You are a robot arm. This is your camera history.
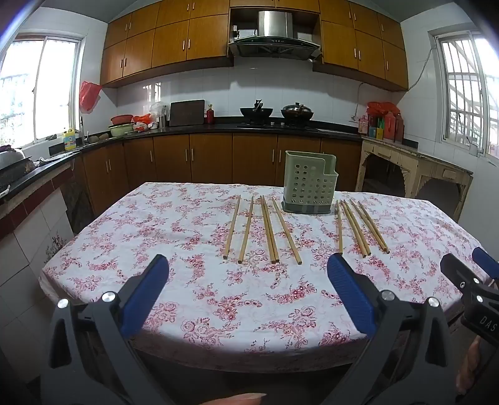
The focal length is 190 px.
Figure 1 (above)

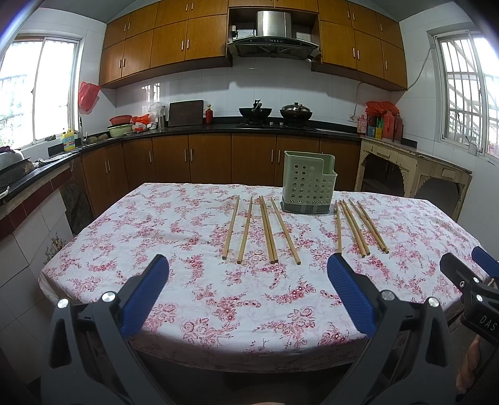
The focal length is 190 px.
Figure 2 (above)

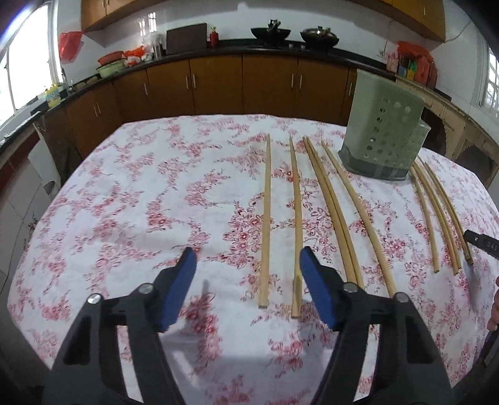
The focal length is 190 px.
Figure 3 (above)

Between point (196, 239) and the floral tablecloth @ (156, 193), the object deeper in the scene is the floral tablecloth @ (156, 193).
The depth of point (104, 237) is 0.17 m.
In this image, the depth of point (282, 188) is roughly 0.23 m.
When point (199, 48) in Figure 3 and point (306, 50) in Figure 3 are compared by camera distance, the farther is point (199, 48) in Figure 3.
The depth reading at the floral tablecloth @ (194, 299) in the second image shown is 0.24 m.
